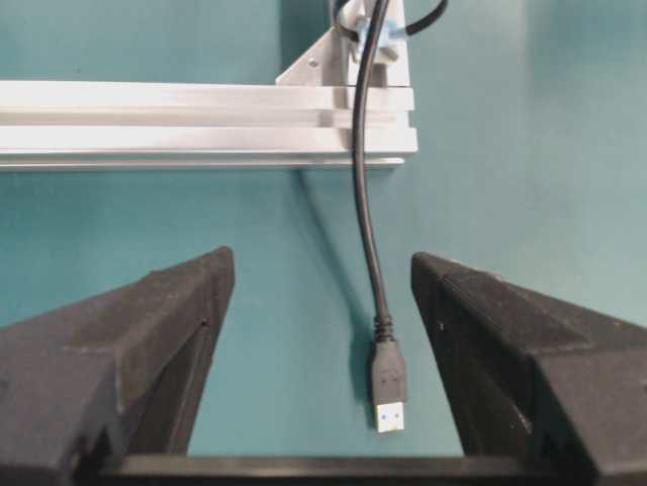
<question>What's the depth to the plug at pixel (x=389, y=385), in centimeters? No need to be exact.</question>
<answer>28 cm</answer>
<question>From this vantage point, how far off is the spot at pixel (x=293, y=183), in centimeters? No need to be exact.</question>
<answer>30 cm</answer>
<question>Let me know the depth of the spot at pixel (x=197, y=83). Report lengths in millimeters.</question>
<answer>294 mm</answer>
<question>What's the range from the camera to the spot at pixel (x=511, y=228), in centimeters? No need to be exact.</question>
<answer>31 cm</answer>
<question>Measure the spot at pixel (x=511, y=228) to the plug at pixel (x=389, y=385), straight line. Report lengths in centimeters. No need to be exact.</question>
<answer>10 cm</answer>
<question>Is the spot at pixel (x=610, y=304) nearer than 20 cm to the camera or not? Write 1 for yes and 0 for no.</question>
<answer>0</answer>
